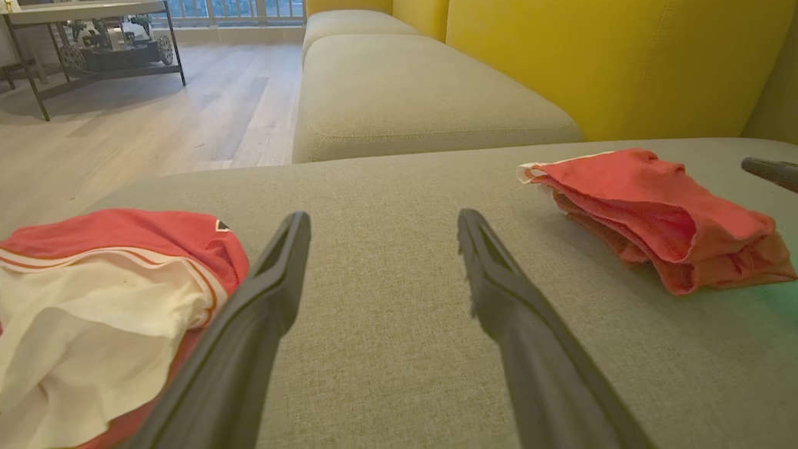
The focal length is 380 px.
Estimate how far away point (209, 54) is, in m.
3.045
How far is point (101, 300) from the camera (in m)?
0.196
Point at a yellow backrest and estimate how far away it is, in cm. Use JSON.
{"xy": [631, 21], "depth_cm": 66.1}
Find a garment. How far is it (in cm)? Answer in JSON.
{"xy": [709, 243], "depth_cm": 23.2}
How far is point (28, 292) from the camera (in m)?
0.208
